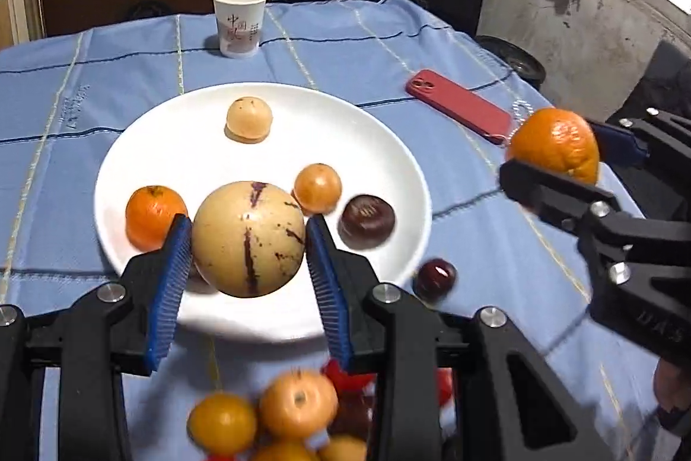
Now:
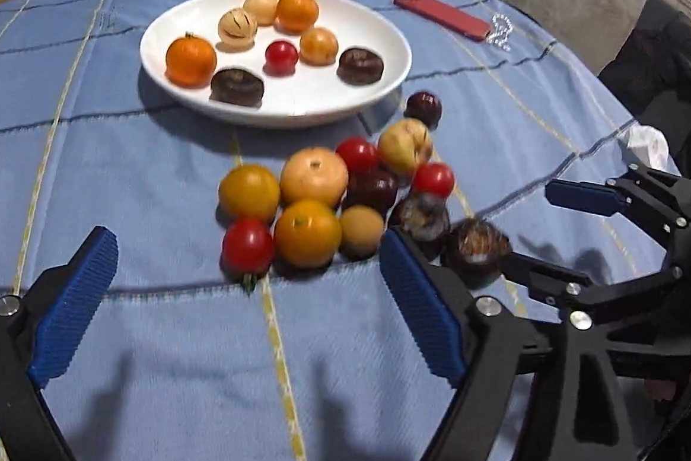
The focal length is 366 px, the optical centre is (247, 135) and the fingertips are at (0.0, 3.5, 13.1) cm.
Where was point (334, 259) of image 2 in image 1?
out of view
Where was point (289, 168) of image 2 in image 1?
[269, 399]
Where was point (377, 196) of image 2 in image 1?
[365, 427]
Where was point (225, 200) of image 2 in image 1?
[195, 436]
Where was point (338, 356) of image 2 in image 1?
out of view
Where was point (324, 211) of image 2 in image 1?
[304, 454]
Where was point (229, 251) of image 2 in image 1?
out of view
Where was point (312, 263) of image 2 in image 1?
out of view
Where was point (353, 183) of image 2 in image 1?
[343, 409]
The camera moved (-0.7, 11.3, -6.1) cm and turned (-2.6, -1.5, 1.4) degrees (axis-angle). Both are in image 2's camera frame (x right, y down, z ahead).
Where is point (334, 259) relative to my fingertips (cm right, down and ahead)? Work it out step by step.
In image 1: out of view, so can't triangulate
Depth ≈ 20.3 cm
Right of the camera ≈ 5.1 cm
Down from the camera ≈ 7.4 cm
From the fingertips = (right, down, depth) − fingertips = (5.1, 7.4, 20.3) − (0.0, 3.5, 13.1) = (5.1, 3.9, 7.2) cm
Would the fingertips close on that exact spot? no
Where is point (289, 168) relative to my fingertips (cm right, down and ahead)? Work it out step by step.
In image 1: (269, 399)
Lens distortion: too large to triangulate
Depth ≈ 22.4 cm
Right of the camera = (x − centre x) × depth ÷ focal length = (289 − 247) × 22.4 ÷ 366 = 2.6 cm
Down from the camera = (y − centre y) × depth ÷ focal length = (168 − 135) × 22.4 ÷ 366 = 2.0 cm
From the fingertips = (right, down, depth) − fingertips = (2.6, 2.0, 22.4) − (0.0, 3.5, 13.1) = (2.6, -1.5, 9.3) cm
Would the fingertips close on that exact spot? no
